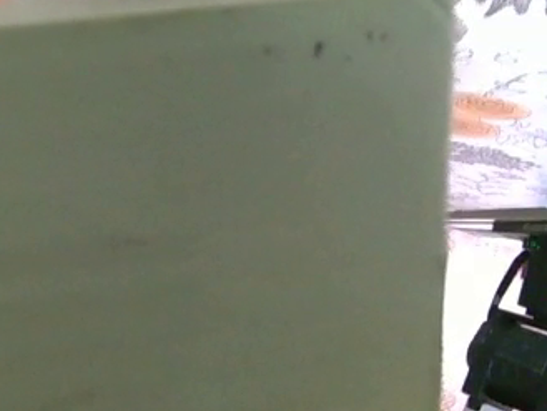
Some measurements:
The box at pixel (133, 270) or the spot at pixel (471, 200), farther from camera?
the spot at pixel (471, 200)
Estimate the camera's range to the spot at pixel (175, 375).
5.1 centimetres
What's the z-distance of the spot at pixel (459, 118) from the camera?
26.4 centimetres
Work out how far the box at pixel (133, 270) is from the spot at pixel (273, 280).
1.1 centimetres
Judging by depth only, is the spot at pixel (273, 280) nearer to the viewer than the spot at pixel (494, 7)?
yes
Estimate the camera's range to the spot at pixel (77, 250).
4.7 centimetres
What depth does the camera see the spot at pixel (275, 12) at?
4.6 centimetres
